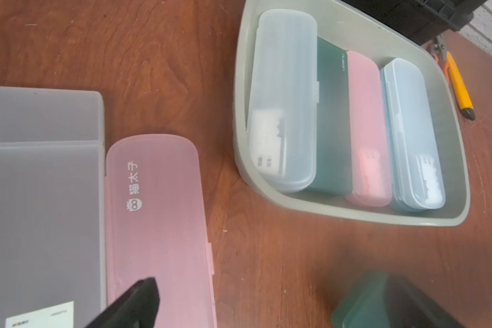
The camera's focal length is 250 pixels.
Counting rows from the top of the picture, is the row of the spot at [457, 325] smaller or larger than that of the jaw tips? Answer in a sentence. The row number is larger for the spot at [457, 325].
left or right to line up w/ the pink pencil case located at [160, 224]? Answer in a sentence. It's left for the pink pencil case located at [160, 224].
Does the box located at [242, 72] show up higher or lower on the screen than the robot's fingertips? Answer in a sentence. In the image, the box located at [242, 72] appears higher than the robot's fingertips.
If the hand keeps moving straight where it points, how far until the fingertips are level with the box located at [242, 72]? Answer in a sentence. The box located at [242, 72] is 16.6 cm ahead.
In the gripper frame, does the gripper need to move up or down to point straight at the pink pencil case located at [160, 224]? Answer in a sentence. In the gripper's own frame, the vertical direction toward the pink pencil case located at [160, 224] is down.
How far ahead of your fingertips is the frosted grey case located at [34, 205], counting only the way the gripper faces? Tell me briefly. Roughly 7.1 cm ahead of the tips.
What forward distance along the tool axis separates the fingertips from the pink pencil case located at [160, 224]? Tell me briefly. About 9.2 cm along the axis.
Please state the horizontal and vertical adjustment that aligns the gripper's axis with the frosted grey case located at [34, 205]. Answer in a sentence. The alignment correction needed for the frosted grey case located at [34, 205] in gripper coordinates is 16.4 cm to the left and 2.1 cm down.
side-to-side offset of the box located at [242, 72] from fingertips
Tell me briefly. 2.8 cm to the left, approximately.
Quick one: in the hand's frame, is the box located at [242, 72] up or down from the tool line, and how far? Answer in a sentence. The up/down move of the end effector in its own frame that lines it up with the box located at [242, 72] is 4.3 cm up.
